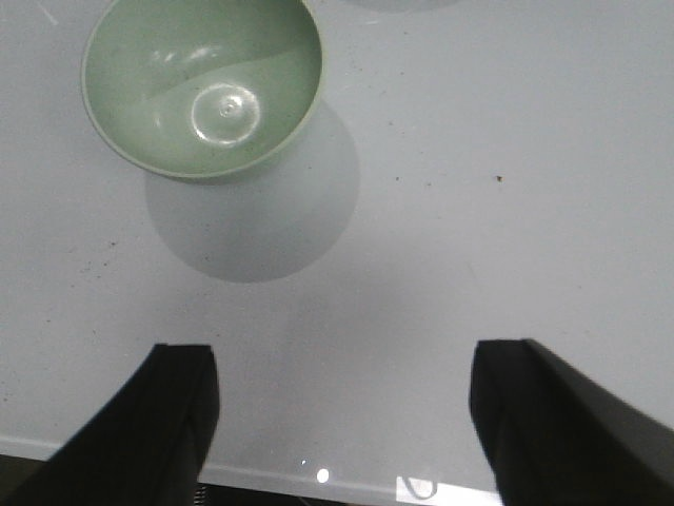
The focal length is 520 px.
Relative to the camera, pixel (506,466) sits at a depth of 4 inches.
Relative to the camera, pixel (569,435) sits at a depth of 3 inches.
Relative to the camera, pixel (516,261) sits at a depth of 12 inches.
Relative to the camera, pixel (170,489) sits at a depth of 3 inches.
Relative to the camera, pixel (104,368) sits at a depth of 12 inches.
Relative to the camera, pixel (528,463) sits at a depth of 3 inches.
